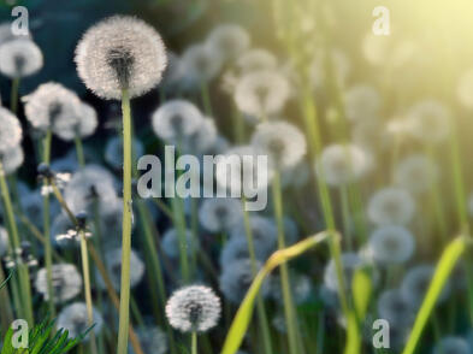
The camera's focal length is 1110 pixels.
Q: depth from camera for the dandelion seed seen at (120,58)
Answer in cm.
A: 54.4 cm
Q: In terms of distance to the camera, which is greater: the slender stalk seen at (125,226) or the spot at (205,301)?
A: the spot at (205,301)
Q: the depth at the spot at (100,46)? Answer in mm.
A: 550 mm
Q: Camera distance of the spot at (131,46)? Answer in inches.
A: 21.6 in
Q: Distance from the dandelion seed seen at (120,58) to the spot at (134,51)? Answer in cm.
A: 0.8 cm
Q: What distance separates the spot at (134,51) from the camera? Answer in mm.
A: 547 mm
